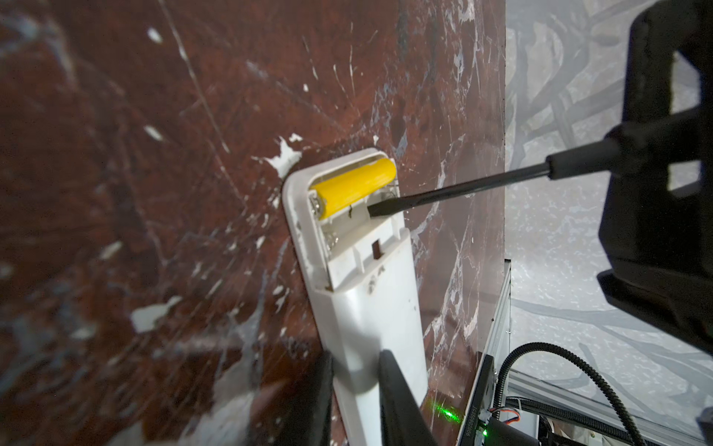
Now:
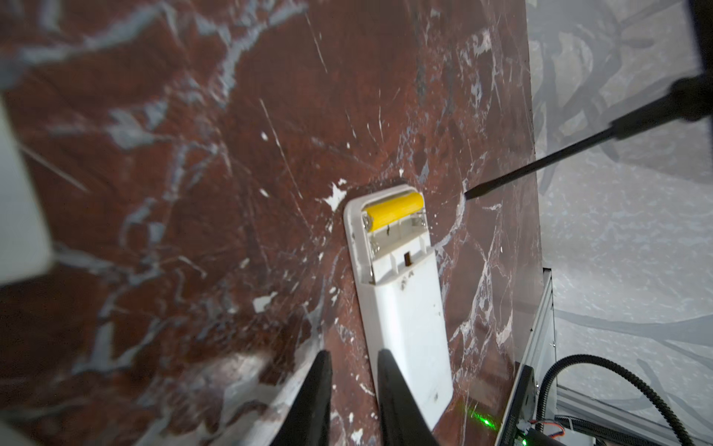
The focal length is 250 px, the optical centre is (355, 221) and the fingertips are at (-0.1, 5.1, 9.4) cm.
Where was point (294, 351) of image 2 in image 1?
[213, 384]
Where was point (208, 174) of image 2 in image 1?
[13, 74]
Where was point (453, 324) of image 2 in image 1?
[426, 320]
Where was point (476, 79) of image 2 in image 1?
[459, 49]
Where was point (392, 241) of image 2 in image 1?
[356, 226]
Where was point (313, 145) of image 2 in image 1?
[250, 74]
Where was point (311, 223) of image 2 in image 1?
[245, 192]
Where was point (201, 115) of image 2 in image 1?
out of view
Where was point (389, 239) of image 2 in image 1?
[352, 222]
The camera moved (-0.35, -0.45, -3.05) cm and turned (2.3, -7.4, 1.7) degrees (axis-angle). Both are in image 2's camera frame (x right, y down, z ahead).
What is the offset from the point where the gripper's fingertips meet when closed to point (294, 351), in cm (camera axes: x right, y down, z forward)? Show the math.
Match in image 1: (213, 384)
Lens distortion: small
With the camera's turn undone = (213, 384) rotated by (-2.3, 7.4, -1.7) degrees = (255, 392)
Shift in y = 392 - 351 = 41 px
Pixels from centre = 392 - 221 = 171 px
Depth = (focal length · move down - pixels from centre · move ahead) / shift = (250 · (-0.45) - 171 · (-3.05)) / 41 = (-112.5 - (-521.55)) / 41 = 409.05 / 41 = 10.0 cm
Right of the camera ≈ -2.4 cm
Down from the camera ≈ 4.8 cm
From the fingertips = (right, down, depth) - fingertips = (-2.4, 4.8, 10.0) - (-0.1, 5.1, 9.4) = (-2.3, -0.3, 0.6) cm
Would the fingertips close on that exact spot? maybe
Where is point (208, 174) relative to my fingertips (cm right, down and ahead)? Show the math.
Match in image 1: (13, 74)
Lens distortion: small
With the camera's turn undone = (13, 74) rotated by (-2.3, 7.4, -1.7) degrees = (94, 115)
Shift in x = 94 - 208 = -114 px
Pixels from centre = 94 - 355 = -261 px
Depth = (focal length · move right - pixels from centre · move ahead) / shift = (250 · (-0.35) - (-261) · (-3.05)) / (-114) = (-87.5 - 796.05) / (-114) = -883.55 / (-114) = 7.8 cm
Right of the camera = (x - centre x) · depth / focal length = (208 - 355) · 7.8 / 250 = -4.6 cm
Down from the camera = (y - centre y) · depth / focal length = (174 - 221) · 7.8 / 250 = -1.5 cm
From the fingertips = (right, down, depth) - fingertips = (-4.6, -1.5, 7.8) - (-0.1, 5.1, 9.4) = (-4.5, -6.6, -1.6) cm
Would the fingertips close on that exact spot? no
